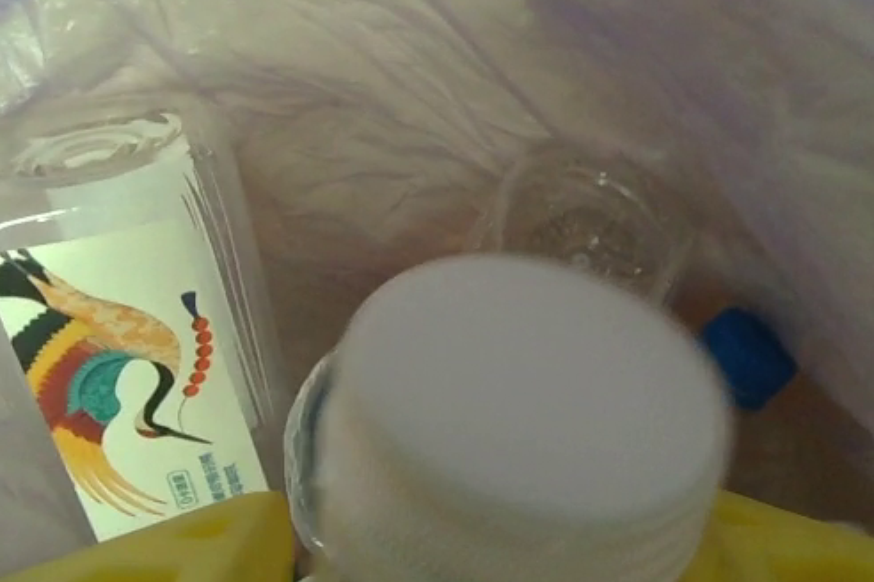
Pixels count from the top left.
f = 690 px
| axial distance tip to the bird-labelled bottle at (86, 228) | 5.8 centimetres |
| the white cap range from camera | 7.5 centimetres |
| the bird-labelled bottle at (86, 228) lateral side relative to the gripper | Left |
| wrist cam up-down from the tool axis to the bird-labelled bottle at (86, 228) | Up: 1.9 centimetres |
| Vertical gripper aim correction toward the white cap (wrist cam) | Up |
| the white cap lateral offset relative to the gripper | Right: 0.6 centimetres |
